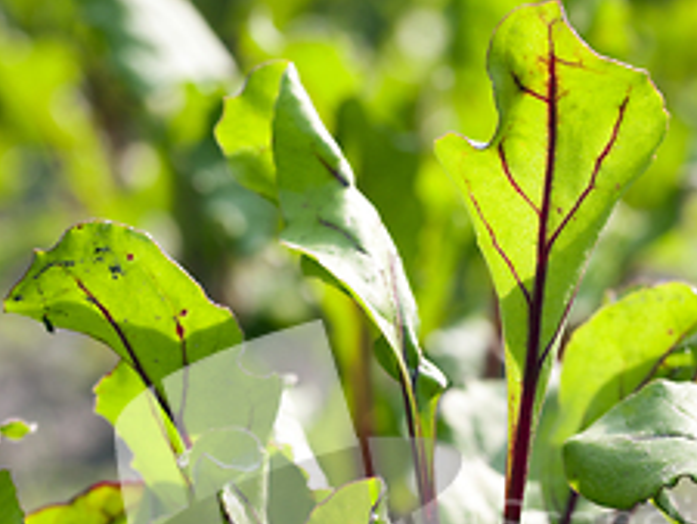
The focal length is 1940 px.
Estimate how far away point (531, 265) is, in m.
0.470
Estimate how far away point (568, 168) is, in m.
0.457
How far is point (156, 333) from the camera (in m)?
0.470
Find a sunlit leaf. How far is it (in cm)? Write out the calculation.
Pixel: (549, 175)
Edges: (512, 423), (559, 4)
Size in the image = sqrt((559 - 512)^2 + (423 - 4)^2) = 422 px
True size: about 9.9 cm
Depth = focal length * true size / size in the image = 1940 * 9.9 / 422 = 45.5 cm
